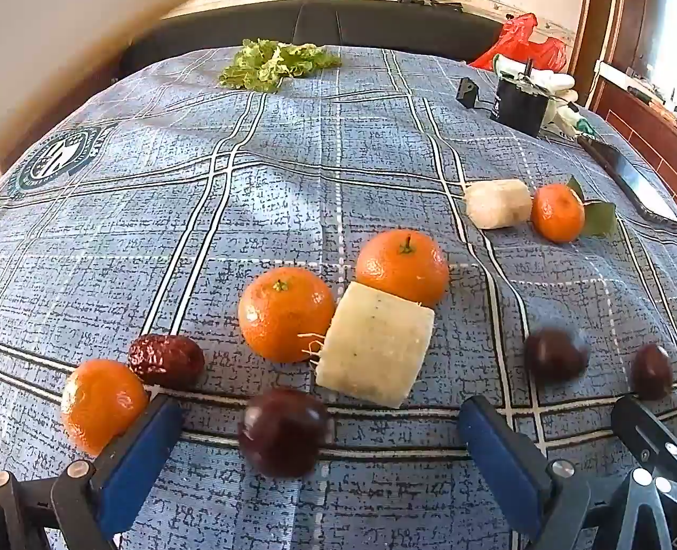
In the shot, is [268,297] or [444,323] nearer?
[268,297]

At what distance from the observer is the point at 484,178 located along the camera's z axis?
0.689 ft

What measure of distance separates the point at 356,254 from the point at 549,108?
0.328 m

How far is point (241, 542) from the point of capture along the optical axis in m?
0.076

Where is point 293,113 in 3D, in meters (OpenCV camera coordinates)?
(-0.036, -0.139, 0.256)

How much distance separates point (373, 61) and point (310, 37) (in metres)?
0.931

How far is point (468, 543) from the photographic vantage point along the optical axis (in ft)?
0.252

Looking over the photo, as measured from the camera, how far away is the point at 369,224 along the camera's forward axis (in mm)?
168

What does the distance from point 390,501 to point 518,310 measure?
0.101m

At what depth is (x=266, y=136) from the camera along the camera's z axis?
23.8 centimetres

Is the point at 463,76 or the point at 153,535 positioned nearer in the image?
the point at 153,535

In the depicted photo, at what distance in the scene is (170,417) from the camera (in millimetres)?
93

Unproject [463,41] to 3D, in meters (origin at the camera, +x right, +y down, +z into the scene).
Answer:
(0.546, -1.009, 1.073)

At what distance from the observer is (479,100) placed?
1.127 feet

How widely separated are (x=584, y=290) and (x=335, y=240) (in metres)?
0.143

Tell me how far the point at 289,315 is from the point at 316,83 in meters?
0.333

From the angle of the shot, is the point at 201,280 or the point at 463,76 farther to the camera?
the point at 463,76

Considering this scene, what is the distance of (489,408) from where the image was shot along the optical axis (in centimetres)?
9.4

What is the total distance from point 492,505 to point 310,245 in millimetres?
139

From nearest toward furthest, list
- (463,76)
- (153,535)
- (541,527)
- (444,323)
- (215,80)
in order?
(541,527), (153,535), (444,323), (215,80), (463,76)

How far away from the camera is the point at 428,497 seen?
0.292ft

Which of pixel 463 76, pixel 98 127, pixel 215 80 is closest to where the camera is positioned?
pixel 98 127

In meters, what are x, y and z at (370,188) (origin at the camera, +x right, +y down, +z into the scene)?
(0.020, -0.053, 0.195)
